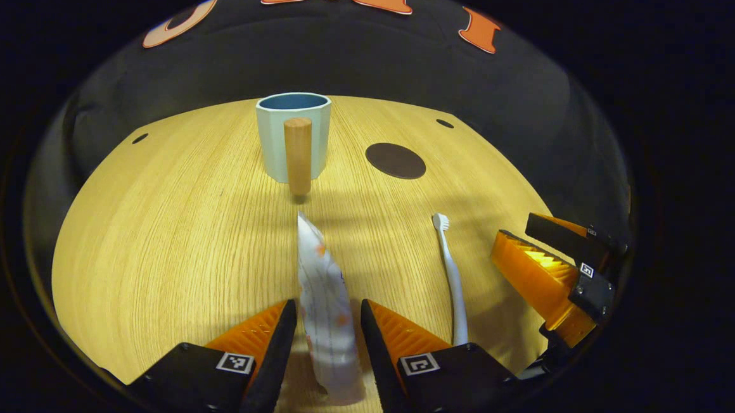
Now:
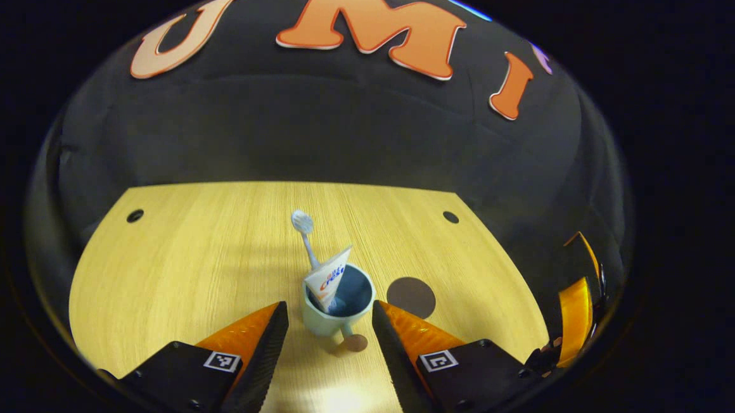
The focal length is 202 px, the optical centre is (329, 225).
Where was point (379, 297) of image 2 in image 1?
[356, 153]
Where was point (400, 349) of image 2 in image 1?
on the gripper
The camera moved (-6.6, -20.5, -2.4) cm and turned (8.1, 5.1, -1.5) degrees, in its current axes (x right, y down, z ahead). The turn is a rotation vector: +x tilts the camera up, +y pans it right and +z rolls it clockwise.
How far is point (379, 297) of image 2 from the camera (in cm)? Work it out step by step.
Match in image 1: (356, 153)
Lens distortion: too large to triangulate
Estimated depth ≈ 30.2 cm
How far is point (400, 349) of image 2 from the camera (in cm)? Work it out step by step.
Match in image 1: it moves with the camera, so can't triangulate
Estimated depth ≈ 8.1 cm
